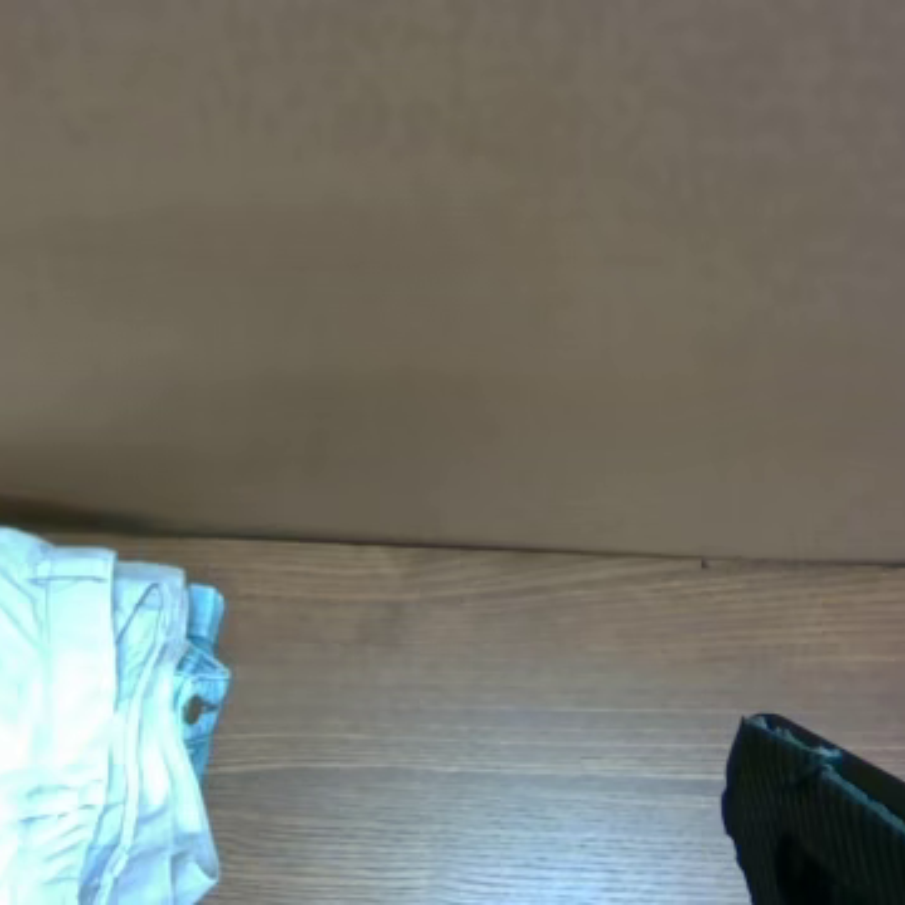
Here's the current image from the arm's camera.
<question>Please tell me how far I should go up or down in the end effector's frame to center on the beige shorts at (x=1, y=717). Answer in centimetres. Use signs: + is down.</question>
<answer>27.1</answer>
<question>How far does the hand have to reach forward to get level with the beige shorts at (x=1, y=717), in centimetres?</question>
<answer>28.4</answer>
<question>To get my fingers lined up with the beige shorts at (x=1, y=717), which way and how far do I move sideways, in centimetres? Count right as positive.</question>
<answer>-19.8</answer>
